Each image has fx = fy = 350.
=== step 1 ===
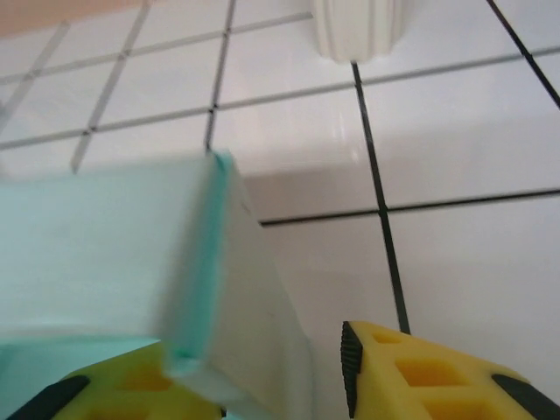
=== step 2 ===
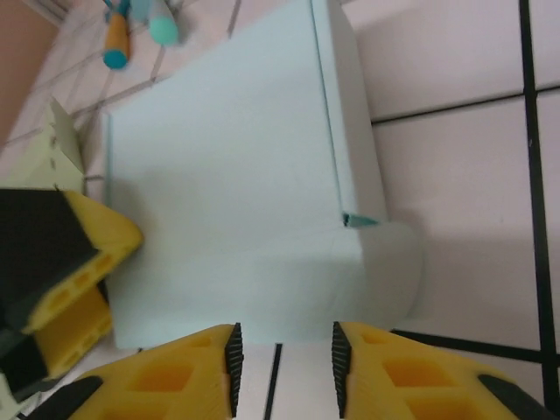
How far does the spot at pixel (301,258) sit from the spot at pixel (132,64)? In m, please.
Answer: 0.358 m
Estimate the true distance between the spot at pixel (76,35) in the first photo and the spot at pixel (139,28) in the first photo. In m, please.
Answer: 0.081 m
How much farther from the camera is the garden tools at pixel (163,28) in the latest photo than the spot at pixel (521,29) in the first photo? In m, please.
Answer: 0.087 m
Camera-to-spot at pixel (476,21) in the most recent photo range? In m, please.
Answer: 0.162 m
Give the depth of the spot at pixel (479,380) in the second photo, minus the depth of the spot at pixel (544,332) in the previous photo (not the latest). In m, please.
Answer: -0.065 m
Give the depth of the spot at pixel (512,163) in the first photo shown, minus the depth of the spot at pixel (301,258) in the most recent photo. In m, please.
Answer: 0.039 m
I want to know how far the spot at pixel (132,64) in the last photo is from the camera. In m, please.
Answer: 0.382 m
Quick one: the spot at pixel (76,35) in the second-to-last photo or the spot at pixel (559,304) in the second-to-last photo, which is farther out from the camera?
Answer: The spot at pixel (76,35) in the second-to-last photo
